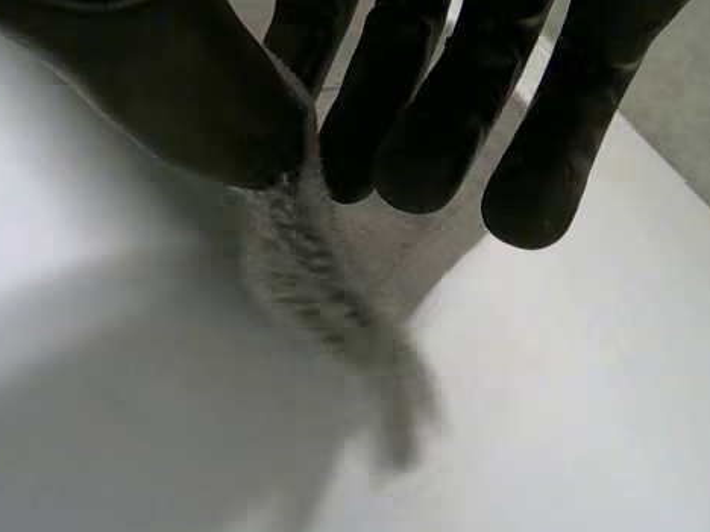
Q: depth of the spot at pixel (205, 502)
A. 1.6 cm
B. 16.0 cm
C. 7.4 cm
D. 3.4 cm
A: B.
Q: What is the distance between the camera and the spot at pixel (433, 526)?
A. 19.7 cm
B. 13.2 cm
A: A.
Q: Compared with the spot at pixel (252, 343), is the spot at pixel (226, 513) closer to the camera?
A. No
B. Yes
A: B.
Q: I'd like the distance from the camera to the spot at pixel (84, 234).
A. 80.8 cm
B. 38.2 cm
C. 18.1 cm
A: C.
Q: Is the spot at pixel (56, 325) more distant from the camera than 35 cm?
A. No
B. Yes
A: A.
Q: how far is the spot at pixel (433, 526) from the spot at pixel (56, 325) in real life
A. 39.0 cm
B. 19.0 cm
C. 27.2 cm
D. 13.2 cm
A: D.
